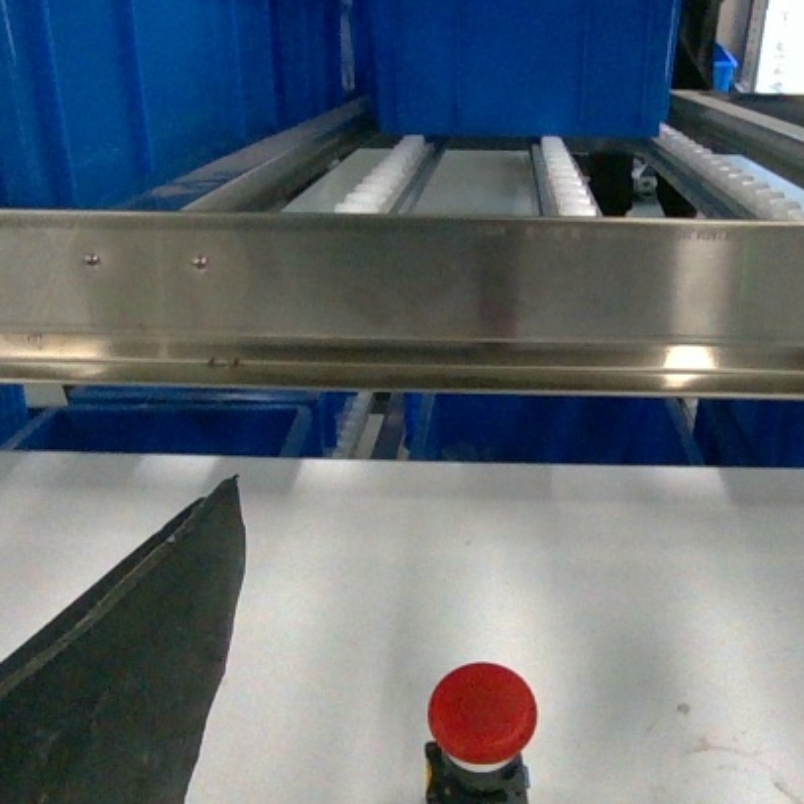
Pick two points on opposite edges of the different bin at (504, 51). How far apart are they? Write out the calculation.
True size ≈ 32.4 cm
Edges: (372, 50), (671, 54)
Apparent size = sqrt((671 - 372)^2 + (54 - 50)^2) = 299 px
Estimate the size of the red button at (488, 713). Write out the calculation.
True size ≈ 3.7 cm
Edges: (428, 713), (535, 713)
Apparent size = 535 - 428 = 107 px
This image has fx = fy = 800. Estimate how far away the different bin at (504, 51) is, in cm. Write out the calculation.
Depth = focal length * true size / apparent size = 800 * 32.4 / 299 = 86.7 cm
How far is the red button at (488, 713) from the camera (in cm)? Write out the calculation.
Depth = focal length * true size / apparent size = 800 * 3.7 / 107 = 27.7 cm
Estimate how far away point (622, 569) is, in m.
0.436
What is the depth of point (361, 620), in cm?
40.3
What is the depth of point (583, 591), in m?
0.423
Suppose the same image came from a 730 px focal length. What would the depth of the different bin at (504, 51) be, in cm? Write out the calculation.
Depth = focal length * true size / apparent size = 730 * 32.4 / 299 = 79.1 cm
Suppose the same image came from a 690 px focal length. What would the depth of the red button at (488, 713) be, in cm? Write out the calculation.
Depth = focal length * true size / apparent size = 690 * 3.7 / 107 = 23.9 cm
